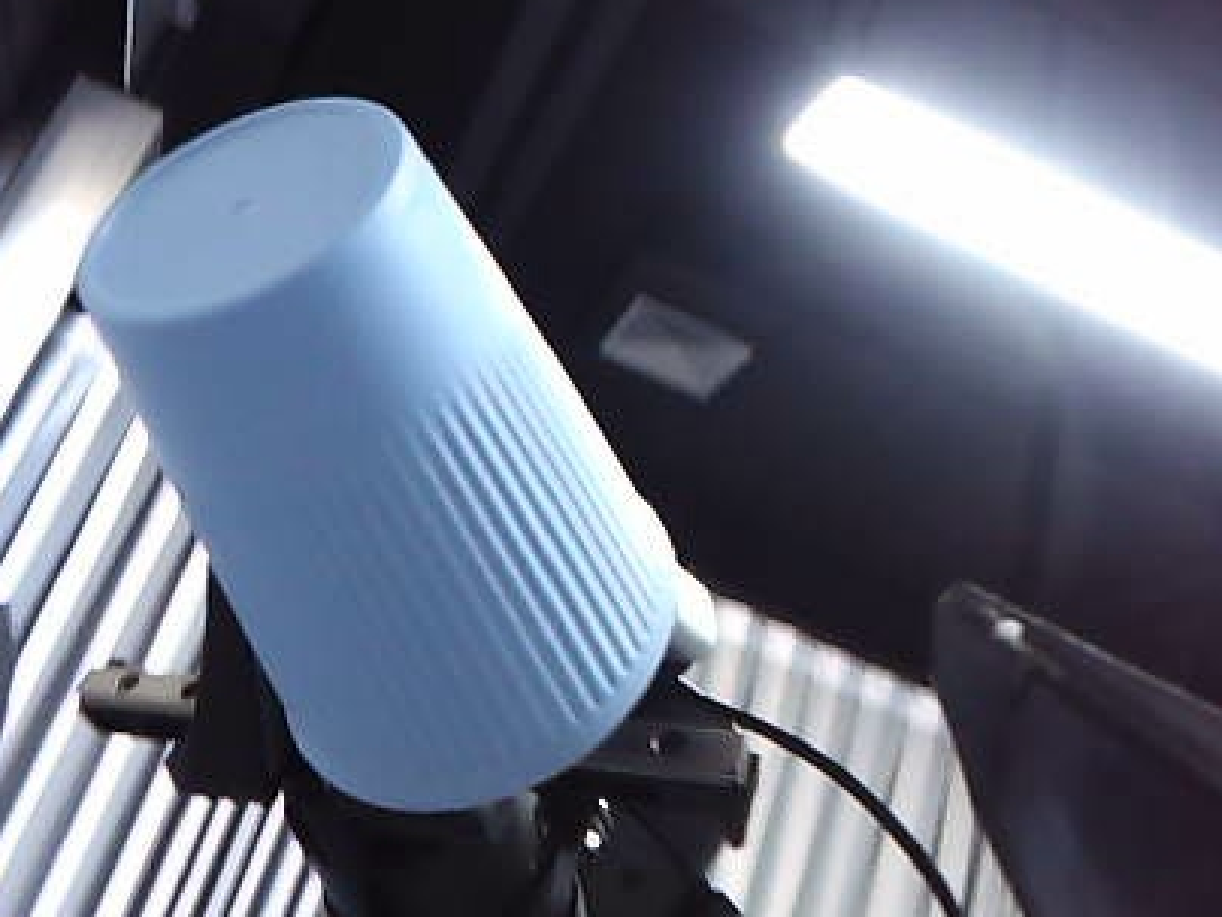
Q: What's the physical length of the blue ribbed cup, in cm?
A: 13
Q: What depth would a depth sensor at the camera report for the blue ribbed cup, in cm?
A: 22
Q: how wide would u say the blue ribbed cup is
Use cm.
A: 7
